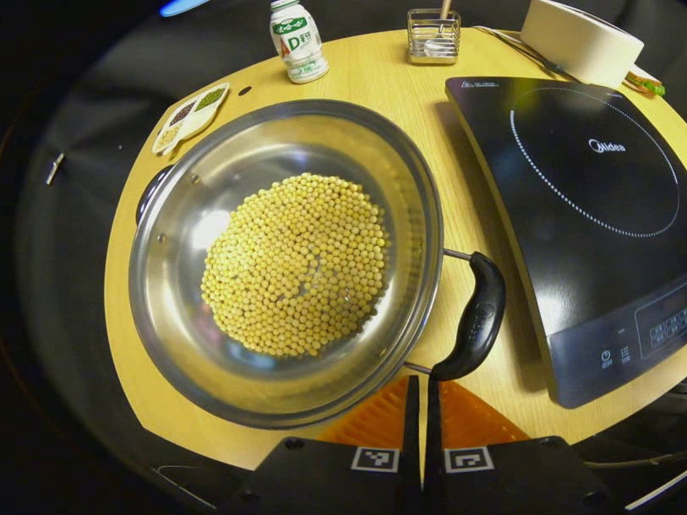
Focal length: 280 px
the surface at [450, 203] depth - 22.5 centimeters.
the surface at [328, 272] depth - 22.8 centimeters.
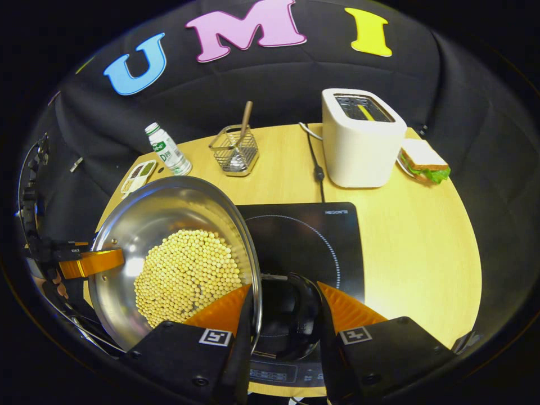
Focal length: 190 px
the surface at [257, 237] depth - 27.7 centimeters.
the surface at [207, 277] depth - 17.9 centimeters.
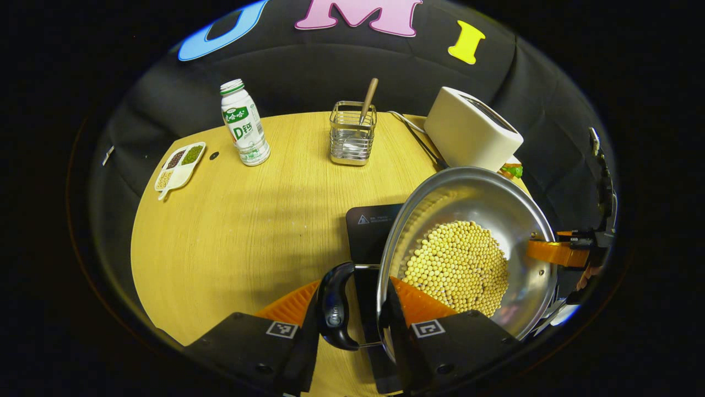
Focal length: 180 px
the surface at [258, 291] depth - 19.3 centimeters.
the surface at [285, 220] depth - 25.9 centimeters.
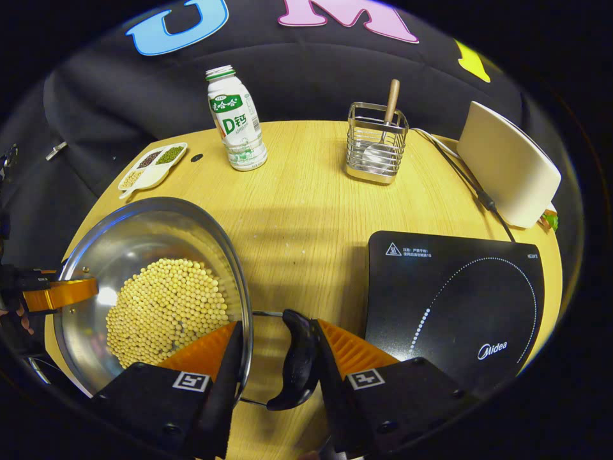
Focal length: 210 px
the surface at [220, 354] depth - 8.2 centimeters.
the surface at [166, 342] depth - 13.7 centimeters.
